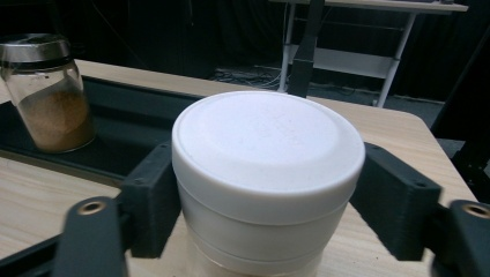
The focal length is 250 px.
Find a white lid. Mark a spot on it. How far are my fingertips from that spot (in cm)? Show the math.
Where the fingertips would meet: at (264, 153), depth ≈ 11.2 cm
White lid: at (266, 143), depth ≈ 7.4 cm
Forward = object depth - fingertip depth = 7.4 - 11.2 = -3.8 cm
Right of the fingertips ≈ -0.2 cm
Down from the fingertips ≈ -0.5 cm
Total distance = √(forward² + right² + down²) = √((-3.8)² + (-0.2)² + (-0.5)²) = 3.8 cm
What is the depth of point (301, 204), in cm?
6.1
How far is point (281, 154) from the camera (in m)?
0.071
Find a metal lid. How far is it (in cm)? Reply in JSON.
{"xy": [35, 51], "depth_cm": 22.3}
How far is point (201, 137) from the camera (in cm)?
7.5
